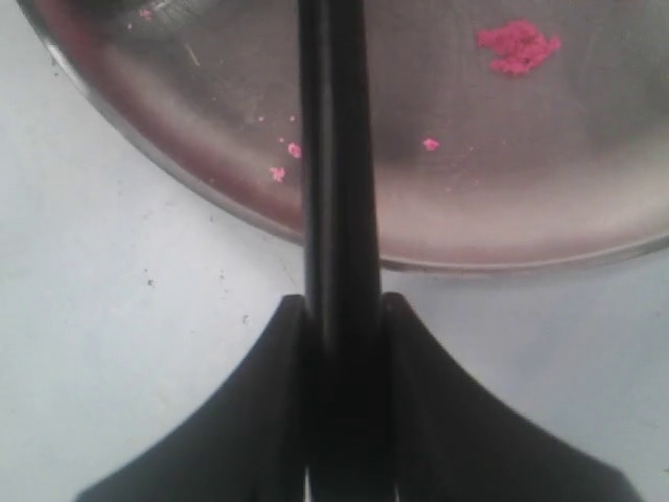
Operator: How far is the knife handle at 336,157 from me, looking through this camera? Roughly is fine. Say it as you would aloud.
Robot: Eleven centimetres.
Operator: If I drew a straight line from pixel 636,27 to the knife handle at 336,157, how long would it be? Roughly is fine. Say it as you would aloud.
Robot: Nine centimetres.
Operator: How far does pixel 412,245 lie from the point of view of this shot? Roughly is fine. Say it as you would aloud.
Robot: Thirteen centimetres.
